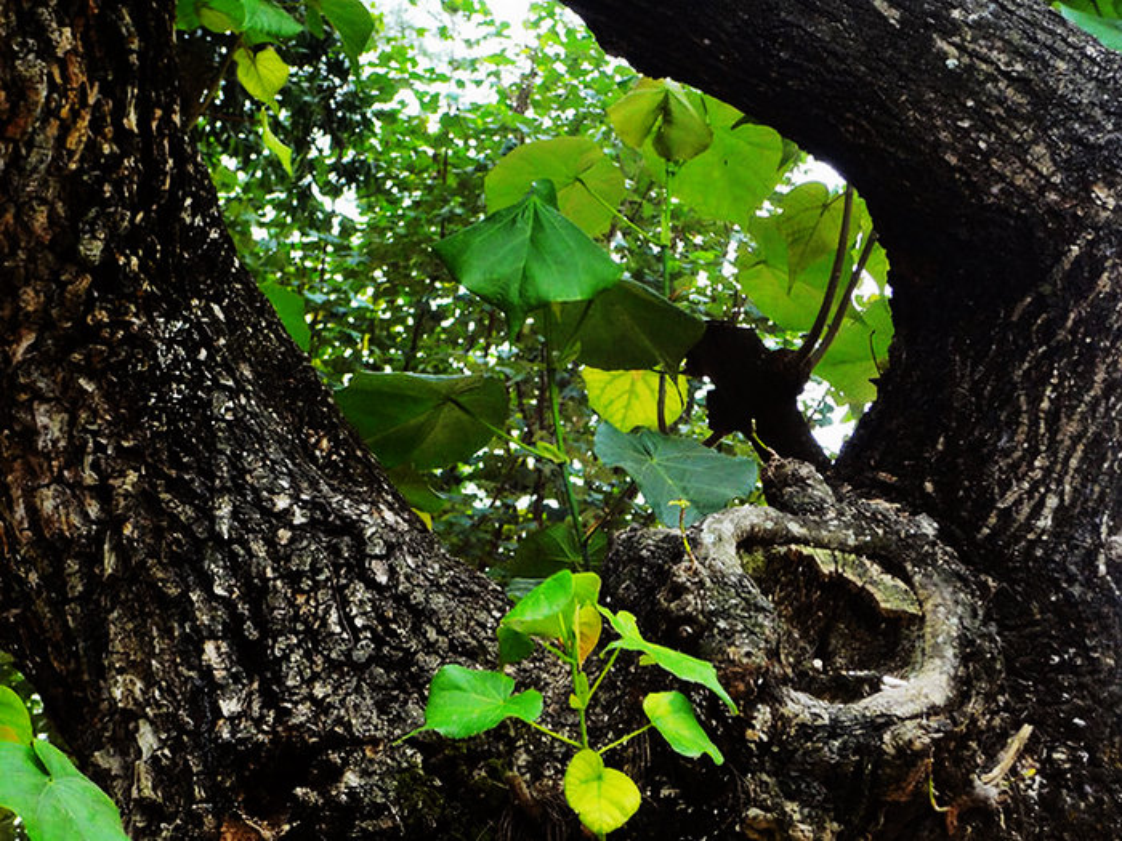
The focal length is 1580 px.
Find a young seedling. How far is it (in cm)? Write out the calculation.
Location: (571, 644)
Endpoints: (443, 667), (722, 756)
Size in pixels = sqrt((722 - 443)^2 + (756 - 667)^2) = 293 px
Actual size: about 22.5 cm
Depth = focal length * actual size / size in pixels = 1580 * 22.5 / 293 = 121.3 cm
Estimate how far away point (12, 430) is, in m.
1.340
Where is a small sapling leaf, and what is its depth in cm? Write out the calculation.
Location: (475, 702)
Endpoints: (425, 707), (540, 699)
Size in pixels = sqrt((540 - 425)^2 + (707 - 699)^2) = 115 px
Actual size: about 8.9 cm
Depth = focal length * actual size / size in pixels = 1580 * 8.9 / 115 = 122.3 cm
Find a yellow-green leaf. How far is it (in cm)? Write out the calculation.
Location: (633, 398)
Endpoints: (589, 391), (685, 404)
Size in pixels = sqrt((685 - 589)^2 + (404 - 391)^2) = 97 px
Actual size: about 13.5 cm
Depth = focal length * actual size / size in pixels = 1580 * 13.5 / 97 = 219.9 cm
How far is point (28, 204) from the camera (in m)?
1.320
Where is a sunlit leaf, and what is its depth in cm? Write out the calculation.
Location: (528, 258)
Endpoints: (436, 252), (619, 266)
Size in pixels = sqrt((619 - 436)^2 + (266 - 252)^2) = 184 px
Actual size: about 17.7 cm
Depth = focal length * actual size / size in pixels = 1580 * 17.7 / 184 = 152.0 cm
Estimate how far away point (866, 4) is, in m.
1.606
